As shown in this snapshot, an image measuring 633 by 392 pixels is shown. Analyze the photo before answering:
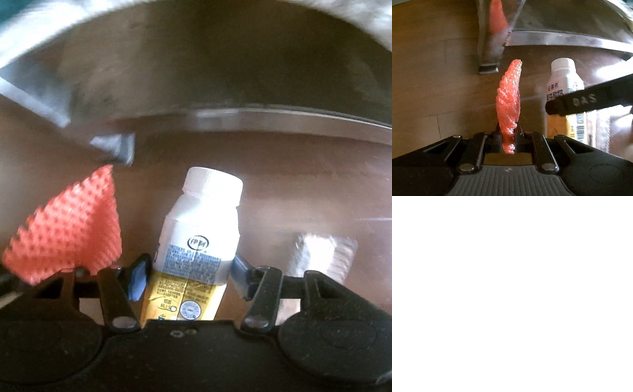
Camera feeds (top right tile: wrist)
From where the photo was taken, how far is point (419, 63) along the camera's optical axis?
0.203m

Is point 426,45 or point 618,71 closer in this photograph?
point 426,45

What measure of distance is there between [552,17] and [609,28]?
166 millimetres

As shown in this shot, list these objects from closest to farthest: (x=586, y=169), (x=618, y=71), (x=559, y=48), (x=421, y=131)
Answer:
1. (x=586, y=169)
2. (x=421, y=131)
3. (x=559, y=48)
4. (x=618, y=71)

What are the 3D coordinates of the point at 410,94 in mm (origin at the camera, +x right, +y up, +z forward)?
(-169, 4, 190)

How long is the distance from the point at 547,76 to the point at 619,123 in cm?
26.4

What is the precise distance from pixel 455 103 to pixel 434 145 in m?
0.143

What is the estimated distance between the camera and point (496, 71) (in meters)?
0.235

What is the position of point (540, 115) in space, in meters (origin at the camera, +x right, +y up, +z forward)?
(0.049, -0.031, 0.244)

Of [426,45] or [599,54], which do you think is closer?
[426,45]

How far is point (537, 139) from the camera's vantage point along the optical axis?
89mm

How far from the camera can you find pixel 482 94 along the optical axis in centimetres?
22.4

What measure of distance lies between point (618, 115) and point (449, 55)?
0.435 metres

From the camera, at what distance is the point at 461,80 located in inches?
8.60

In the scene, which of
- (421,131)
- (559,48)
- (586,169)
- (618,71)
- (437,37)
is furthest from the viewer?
(618,71)

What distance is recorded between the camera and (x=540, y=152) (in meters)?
0.073

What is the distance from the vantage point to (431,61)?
20.9 centimetres

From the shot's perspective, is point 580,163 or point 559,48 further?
point 559,48

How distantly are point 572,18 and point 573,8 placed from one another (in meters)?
0.041

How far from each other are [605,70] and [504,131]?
1.163 ft

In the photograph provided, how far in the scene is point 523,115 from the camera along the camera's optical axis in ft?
0.773

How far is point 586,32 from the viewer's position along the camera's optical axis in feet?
0.598

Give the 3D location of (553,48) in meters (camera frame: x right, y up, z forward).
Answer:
(0.091, 0.107, 0.284)
